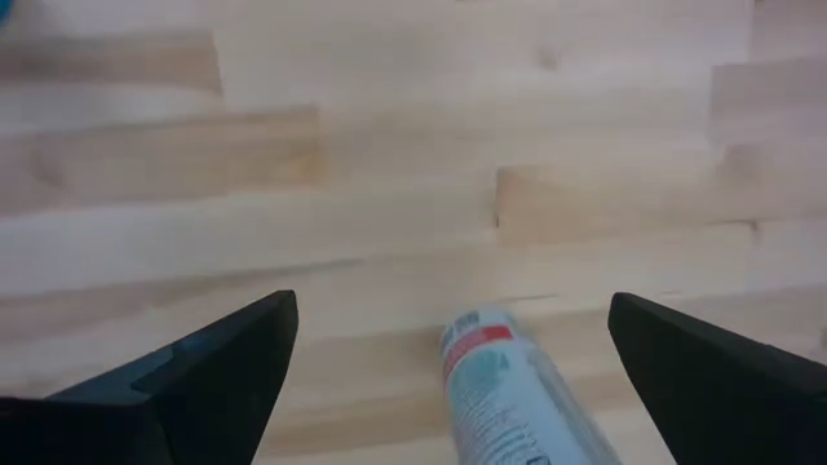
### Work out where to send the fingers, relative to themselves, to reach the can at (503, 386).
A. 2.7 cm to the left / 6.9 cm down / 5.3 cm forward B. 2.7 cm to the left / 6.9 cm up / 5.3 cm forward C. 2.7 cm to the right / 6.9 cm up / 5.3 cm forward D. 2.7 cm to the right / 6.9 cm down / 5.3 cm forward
D

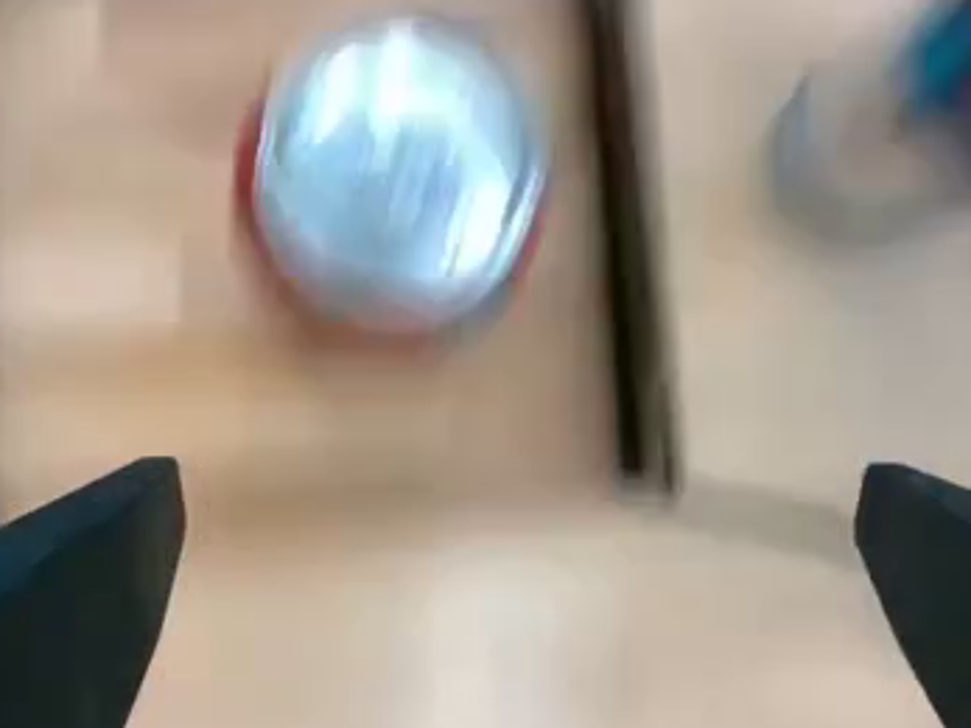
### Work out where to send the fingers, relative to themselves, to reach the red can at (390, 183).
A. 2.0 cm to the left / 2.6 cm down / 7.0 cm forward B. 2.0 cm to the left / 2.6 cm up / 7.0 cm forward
B

